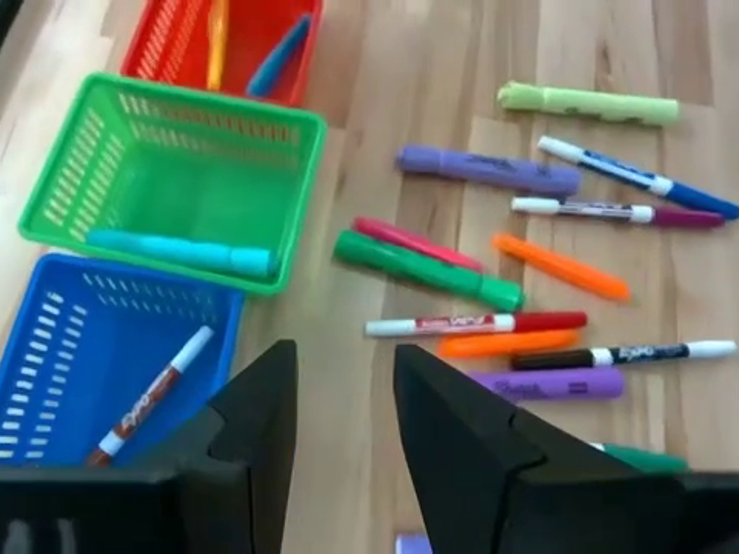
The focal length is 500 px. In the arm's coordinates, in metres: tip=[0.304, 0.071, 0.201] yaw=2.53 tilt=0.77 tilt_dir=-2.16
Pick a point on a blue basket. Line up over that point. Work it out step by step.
Blue basket: at (70, 362)
Where the gripper would land: (335, 453)
Offset right in the picture ≈ -0.157 m
Offset up in the picture ≈ 0.050 m
Picture right, in the arm's axes = (cos(yaw), sin(yaw)) = (cos(2.53), sin(2.53)) = (-0.819, 0.574)
Picture up, in the arm's axes = (-sin(yaw), cos(yaw)) = (-0.574, -0.819)
Move = offset right × picture right + offset up × picture up = -0.157 × (-0.819, 0.574) + 0.050 × (-0.574, -0.819) = (0.100, -0.131) m
Target = tip + move = (0.304, 0.071) + (0.100, -0.131) = (0.404, -0.060) m
Distance to move = √(0.100² + (-0.131)²) = 0.165 m
Lined up to begin with (within 0.02 m)? 0.165 ≥ 0.02, so no
